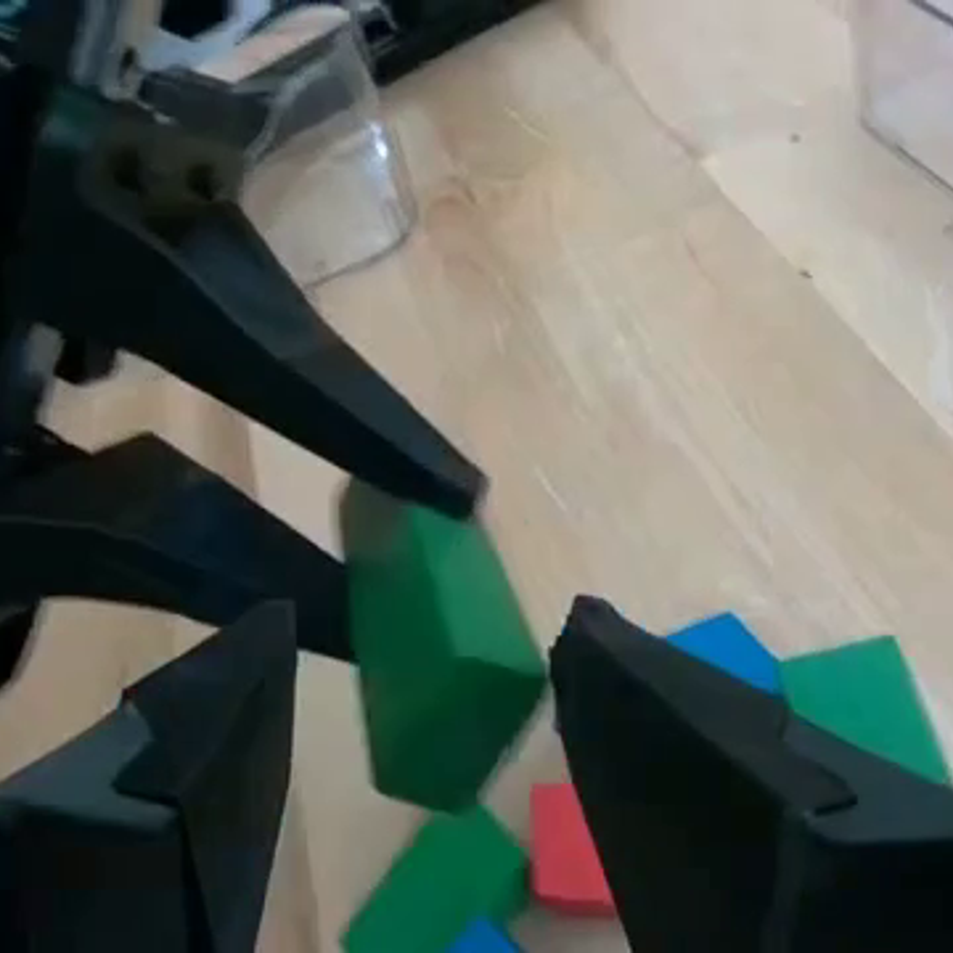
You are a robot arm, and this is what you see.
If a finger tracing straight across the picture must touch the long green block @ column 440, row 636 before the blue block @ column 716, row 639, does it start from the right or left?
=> left
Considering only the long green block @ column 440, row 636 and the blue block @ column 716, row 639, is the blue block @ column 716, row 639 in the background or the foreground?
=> the background
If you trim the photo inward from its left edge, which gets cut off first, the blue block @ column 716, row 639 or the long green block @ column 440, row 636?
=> the long green block
